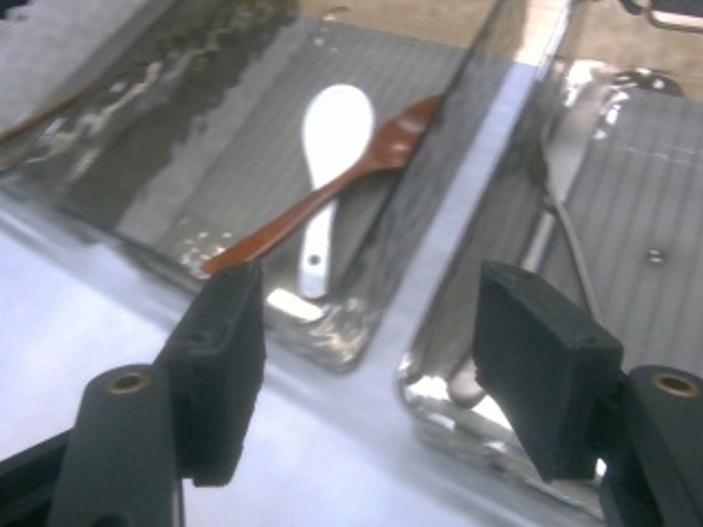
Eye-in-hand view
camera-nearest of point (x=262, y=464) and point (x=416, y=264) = Point (x=262, y=464).
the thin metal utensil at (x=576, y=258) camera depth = 0.246 m.
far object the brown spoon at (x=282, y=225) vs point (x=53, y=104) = Point (x=53, y=104).
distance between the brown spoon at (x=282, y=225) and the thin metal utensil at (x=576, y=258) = 0.152 m.
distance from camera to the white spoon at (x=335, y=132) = 0.288 m.
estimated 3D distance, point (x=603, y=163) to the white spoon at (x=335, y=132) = 0.152 m.
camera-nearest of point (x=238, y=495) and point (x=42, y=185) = Point (x=238, y=495).
